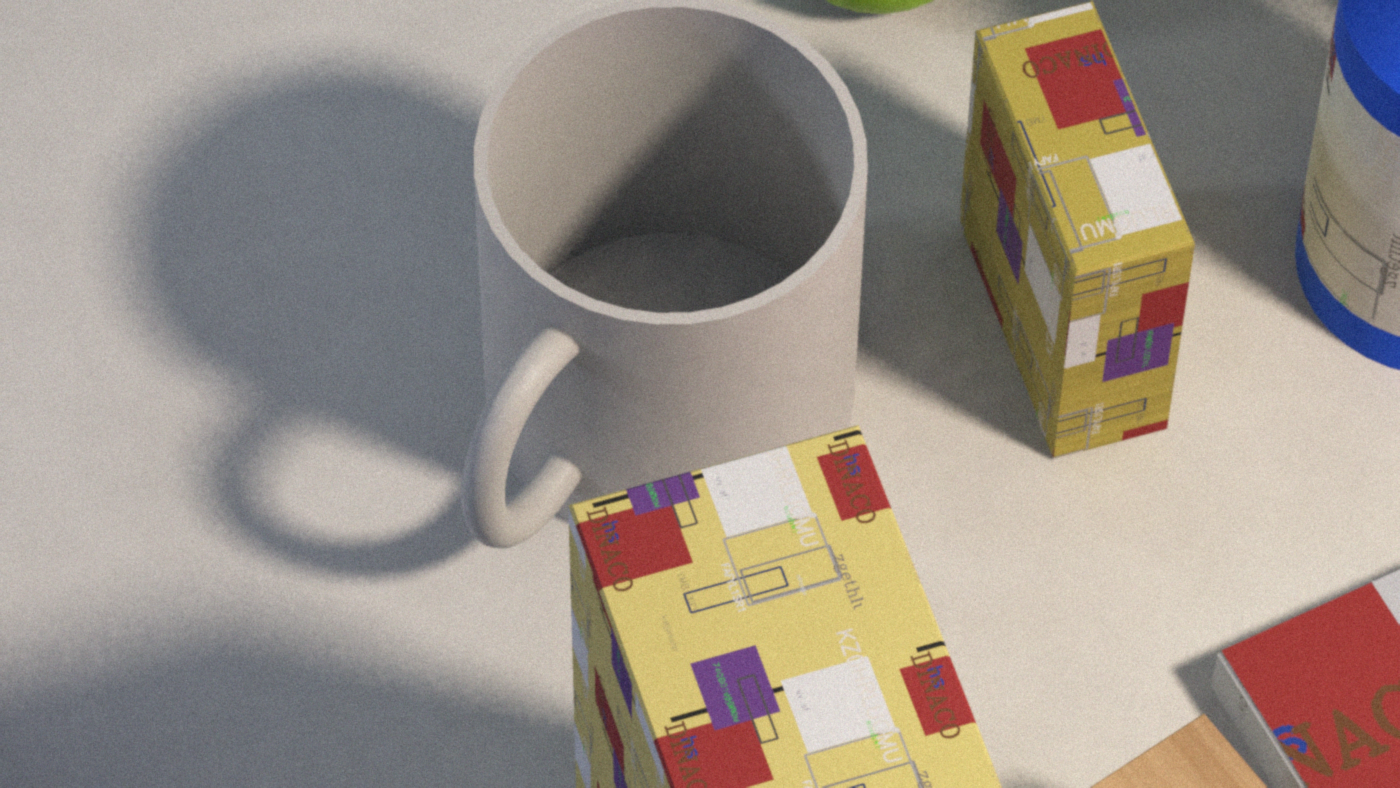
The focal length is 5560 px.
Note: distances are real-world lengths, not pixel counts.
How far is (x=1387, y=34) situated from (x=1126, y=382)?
111 millimetres

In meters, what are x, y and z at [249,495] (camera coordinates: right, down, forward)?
(-0.108, 0.024, 1.332)

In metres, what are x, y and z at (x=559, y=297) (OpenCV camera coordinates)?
(-0.031, -0.022, 1.244)

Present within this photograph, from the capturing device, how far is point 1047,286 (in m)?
1.297

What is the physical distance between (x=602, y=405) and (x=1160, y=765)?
15.5 cm

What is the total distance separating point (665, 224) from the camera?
1364 mm

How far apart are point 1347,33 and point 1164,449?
123 mm

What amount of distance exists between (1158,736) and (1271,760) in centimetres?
2.9

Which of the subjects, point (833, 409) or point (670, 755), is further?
point (833, 409)

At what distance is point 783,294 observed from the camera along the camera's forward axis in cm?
124.4

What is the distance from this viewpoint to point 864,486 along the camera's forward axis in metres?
1.139

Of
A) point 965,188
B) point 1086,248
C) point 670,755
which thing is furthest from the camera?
point 965,188

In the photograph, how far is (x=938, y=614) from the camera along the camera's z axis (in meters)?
1.317

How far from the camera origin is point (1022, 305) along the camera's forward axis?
1.328m

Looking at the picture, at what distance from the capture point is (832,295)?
1.266 m

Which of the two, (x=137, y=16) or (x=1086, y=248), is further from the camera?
(x=137, y=16)

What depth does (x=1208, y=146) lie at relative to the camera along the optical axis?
138.6 cm
